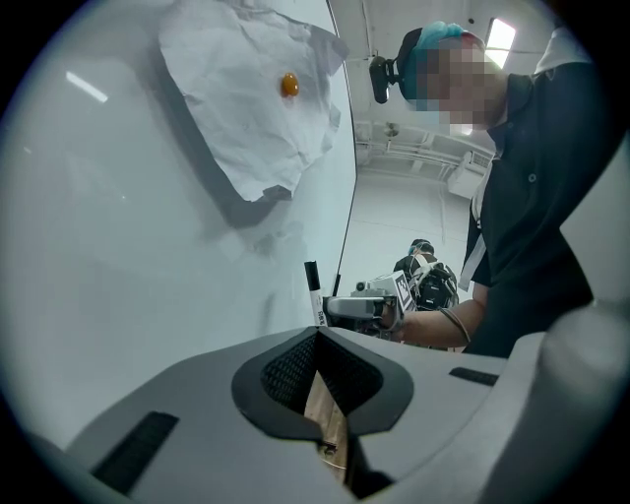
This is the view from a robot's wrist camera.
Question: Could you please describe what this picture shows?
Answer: A fisheye view from a gripper shows a glossy white surface with a crumpled white sheet and a small orange object on it, a marker near the jaws, and a person in a dark shirt beside it, with another person in the background.

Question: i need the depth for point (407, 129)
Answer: 147.5 centimetres

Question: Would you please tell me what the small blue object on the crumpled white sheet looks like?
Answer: The small object on the sheet is actually orange rather than blue, and it looks rounded and shiny.

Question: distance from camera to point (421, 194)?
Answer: 211.5 centimetres

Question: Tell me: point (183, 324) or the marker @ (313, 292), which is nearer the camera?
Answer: point (183, 324)

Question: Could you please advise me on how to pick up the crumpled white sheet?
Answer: Pinch it gently by an edge and lift slowly so that it doesn't tear and the small item on it doesn't roll off.

